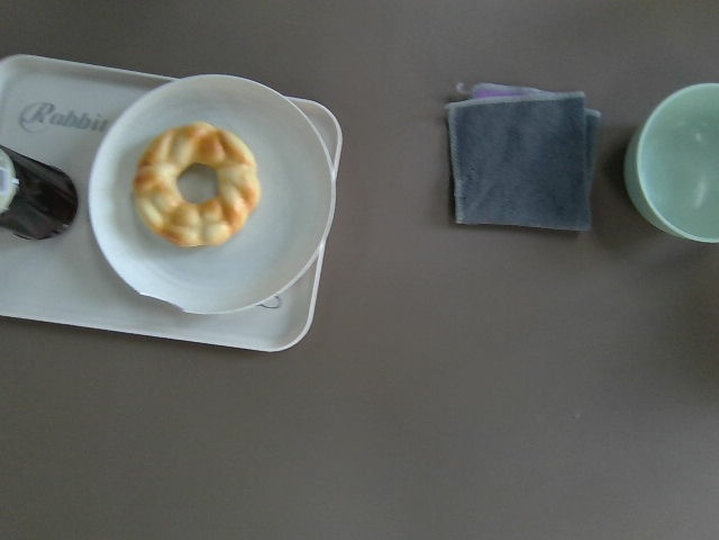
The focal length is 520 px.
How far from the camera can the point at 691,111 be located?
459mm

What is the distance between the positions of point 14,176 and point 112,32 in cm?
17.7

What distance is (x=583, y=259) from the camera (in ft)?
1.562

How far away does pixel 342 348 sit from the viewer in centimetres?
46.0

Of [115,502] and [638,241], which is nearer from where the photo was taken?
[115,502]

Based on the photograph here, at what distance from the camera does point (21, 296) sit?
445mm

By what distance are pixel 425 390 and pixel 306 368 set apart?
0.108m

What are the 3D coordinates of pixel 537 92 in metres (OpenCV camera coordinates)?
(0.159, -0.158, 0.468)

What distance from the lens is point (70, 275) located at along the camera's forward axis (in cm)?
44.8

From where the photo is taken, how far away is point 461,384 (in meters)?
0.466

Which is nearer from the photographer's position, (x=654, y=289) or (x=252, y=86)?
(x=252, y=86)

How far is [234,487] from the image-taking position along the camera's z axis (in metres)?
0.451

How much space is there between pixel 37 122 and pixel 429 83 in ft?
1.135

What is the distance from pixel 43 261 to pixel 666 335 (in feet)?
1.844

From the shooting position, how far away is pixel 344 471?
1.501 feet

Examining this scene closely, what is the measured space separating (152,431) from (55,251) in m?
0.176

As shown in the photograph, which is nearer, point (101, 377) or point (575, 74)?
point (101, 377)

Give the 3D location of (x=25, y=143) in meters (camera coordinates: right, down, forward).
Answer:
(-0.291, -0.108, 0.449)

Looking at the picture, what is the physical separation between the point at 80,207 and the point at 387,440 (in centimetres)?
33.7

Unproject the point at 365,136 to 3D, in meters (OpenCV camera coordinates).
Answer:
(0.004, -0.118, 0.465)

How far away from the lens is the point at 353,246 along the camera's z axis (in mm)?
462
